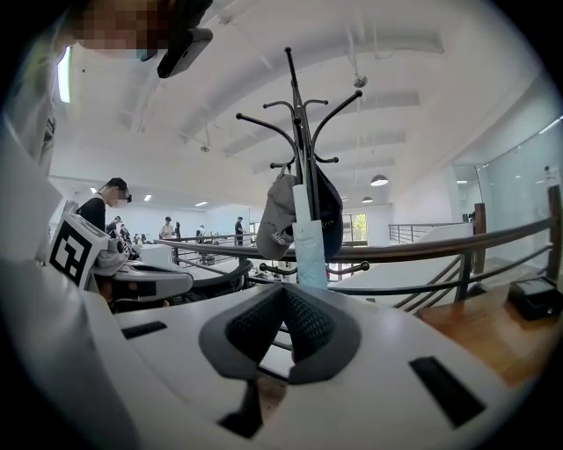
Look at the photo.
sensor-to-pixel column 183, row 141 distance (feet)	9.0
pixel column 258, row 293 camera depth (feet)	0.3
pixel column 254, row 293 z distance from camera (feet)	0.3
